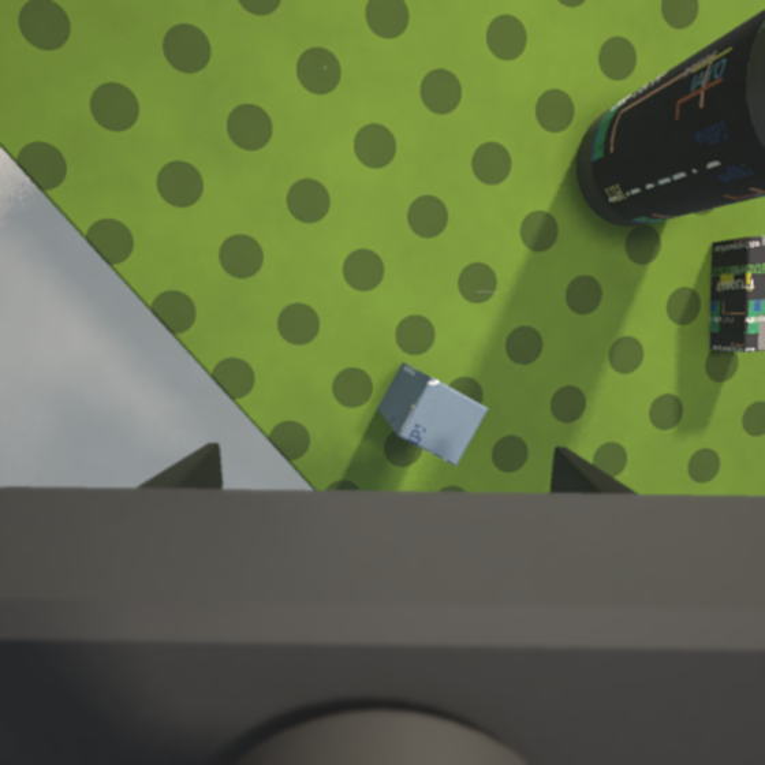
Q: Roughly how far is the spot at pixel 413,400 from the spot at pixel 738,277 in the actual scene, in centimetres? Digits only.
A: 19
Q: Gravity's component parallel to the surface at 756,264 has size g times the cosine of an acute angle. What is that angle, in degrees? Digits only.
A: 89
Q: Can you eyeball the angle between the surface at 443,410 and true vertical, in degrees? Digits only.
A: 90
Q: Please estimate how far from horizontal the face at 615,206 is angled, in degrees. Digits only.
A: 90
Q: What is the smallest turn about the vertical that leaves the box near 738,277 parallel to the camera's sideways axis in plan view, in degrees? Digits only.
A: 86
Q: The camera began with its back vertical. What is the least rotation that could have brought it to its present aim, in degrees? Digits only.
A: 78
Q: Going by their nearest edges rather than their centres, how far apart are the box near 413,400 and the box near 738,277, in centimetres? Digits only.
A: 15
